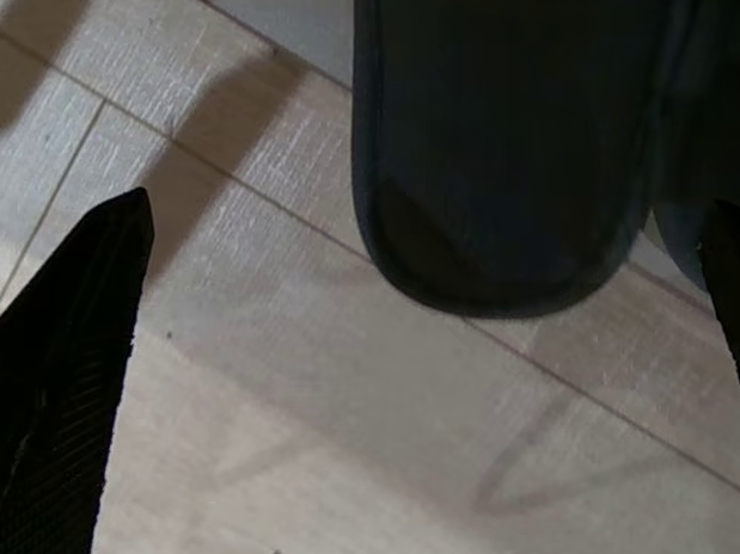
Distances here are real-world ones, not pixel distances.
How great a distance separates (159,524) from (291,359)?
0.308ft

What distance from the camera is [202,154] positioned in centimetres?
30.1

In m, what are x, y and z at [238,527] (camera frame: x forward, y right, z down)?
(0.328, -0.055, 0.105)

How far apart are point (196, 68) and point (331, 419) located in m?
0.149

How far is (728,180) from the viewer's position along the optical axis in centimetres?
19.4

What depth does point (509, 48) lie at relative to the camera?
187mm

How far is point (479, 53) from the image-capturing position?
0.188 metres

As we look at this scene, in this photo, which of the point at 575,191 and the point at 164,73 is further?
the point at 164,73

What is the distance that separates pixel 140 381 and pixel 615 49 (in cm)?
22.8

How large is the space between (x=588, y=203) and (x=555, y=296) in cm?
2.5

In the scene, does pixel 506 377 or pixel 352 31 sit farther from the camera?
pixel 506 377

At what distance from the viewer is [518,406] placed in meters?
0.307

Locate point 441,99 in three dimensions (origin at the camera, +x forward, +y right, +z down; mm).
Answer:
(191, 18, -44)

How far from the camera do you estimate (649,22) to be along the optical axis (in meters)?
0.184

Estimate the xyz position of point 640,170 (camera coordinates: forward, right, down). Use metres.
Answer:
(0.190, 0.067, -0.027)

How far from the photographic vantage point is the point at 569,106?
0.615 feet

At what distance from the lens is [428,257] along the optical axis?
0.199 meters

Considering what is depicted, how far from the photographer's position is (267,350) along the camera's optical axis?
0.313 m

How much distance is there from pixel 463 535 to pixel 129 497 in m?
0.141

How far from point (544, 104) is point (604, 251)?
40 millimetres

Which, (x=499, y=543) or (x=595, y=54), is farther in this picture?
(x=499, y=543)
